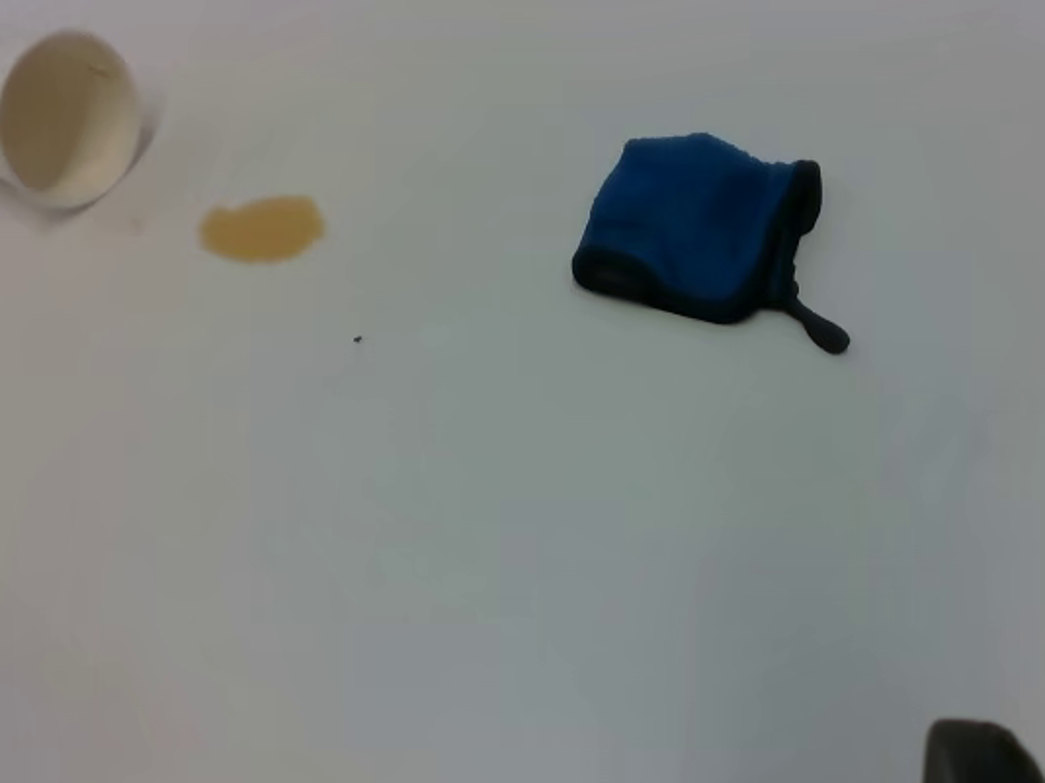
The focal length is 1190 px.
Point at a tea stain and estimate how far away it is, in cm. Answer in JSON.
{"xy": [264, 231], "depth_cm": 64.0}
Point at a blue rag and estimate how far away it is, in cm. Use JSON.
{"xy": [694, 256], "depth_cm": 61.6}
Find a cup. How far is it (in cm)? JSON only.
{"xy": [69, 118], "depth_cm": 65.7}
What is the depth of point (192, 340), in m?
0.600
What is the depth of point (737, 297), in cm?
60.4
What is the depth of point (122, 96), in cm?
67.4
